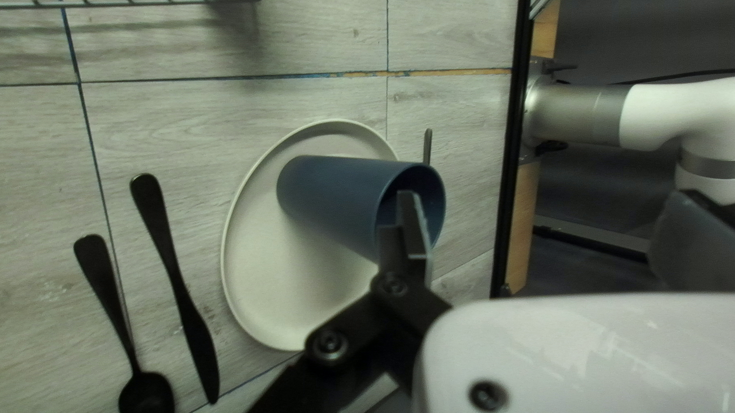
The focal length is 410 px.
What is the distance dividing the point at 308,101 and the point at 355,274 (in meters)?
0.215

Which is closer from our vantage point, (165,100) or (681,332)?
(681,332)

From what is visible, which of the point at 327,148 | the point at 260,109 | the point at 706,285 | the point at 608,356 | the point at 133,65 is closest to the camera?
the point at 608,356

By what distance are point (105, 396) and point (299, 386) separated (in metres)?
0.337

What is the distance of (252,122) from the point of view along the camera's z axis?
37.7cm

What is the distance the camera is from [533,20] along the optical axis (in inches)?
25.37

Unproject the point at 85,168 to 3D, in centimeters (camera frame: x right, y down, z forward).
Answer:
(-19.7, -2.6, 29.6)

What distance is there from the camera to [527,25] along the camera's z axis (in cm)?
64.3

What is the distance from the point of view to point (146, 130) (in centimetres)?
31.7

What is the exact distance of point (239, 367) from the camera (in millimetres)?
426

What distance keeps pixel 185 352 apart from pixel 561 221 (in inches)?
36.35

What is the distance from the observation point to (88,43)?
0.281 m

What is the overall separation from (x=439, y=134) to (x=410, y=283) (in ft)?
1.603

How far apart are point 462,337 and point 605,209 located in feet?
3.363

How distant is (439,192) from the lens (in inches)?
13.76

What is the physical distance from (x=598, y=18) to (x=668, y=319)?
3.542 ft

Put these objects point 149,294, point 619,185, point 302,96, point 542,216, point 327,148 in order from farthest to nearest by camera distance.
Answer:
point 542,216
point 619,185
point 327,148
point 302,96
point 149,294

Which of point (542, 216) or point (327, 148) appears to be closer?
point (327, 148)

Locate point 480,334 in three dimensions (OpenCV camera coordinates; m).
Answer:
(0.022, 0.024, 0.078)

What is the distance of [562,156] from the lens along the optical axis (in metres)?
1.017

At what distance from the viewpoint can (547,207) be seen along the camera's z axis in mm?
1050

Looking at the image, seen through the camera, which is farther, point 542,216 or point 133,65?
point 542,216

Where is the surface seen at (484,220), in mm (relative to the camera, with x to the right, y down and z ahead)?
(212, 27, 718)
